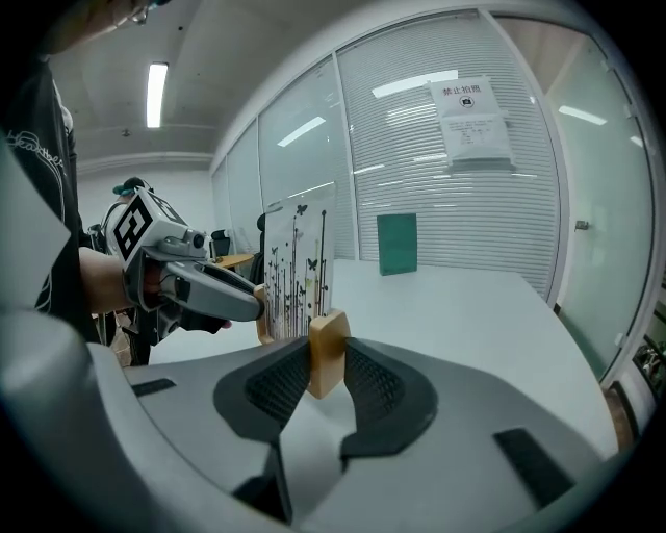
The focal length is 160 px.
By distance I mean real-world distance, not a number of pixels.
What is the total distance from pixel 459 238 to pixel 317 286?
0.847 metres

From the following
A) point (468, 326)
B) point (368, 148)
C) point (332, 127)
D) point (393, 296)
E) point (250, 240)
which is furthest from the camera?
point (250, 240)

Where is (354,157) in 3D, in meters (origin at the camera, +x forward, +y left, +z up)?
(0.877, -0.156, 0.659)

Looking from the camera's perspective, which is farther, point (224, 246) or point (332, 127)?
point (224, 246)

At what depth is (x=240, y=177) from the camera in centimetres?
189.3

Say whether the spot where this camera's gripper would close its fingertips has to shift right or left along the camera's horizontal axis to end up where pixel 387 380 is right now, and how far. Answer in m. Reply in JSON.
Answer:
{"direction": "right", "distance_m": 0.034}

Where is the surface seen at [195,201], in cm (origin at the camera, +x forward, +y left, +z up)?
(278.8, 305.6, 138.1)

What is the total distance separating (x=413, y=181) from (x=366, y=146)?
1.193ft

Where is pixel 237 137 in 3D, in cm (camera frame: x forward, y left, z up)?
(176.1, 135.8, 184.0)

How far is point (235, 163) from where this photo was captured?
1.952 metres

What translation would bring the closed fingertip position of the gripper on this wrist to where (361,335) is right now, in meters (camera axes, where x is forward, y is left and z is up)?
(0.217, -0.077, -0.109)

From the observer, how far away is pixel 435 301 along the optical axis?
0.403m

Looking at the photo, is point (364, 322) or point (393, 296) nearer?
point (364, 322)

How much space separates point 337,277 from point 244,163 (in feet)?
6.965

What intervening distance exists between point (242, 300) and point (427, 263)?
87.6 centimetres

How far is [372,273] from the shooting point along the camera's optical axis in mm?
736

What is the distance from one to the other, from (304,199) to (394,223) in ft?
2.002

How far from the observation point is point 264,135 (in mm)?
1385

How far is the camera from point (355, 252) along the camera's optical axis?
103.8 centimetres

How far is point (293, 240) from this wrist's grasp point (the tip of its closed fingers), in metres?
0.071

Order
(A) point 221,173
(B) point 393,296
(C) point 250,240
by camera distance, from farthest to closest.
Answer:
1. (A) point 221,173
2. (C) point 250,240
3. (B) point 393,296

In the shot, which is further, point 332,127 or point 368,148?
point 332,127

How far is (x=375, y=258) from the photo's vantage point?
960 mm

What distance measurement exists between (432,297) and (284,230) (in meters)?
0.491

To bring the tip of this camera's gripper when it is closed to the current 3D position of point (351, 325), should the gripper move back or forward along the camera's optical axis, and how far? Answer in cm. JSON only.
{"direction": "forward", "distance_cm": 26.0}

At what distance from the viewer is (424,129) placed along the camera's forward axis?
0.593m

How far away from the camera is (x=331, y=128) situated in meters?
0.914
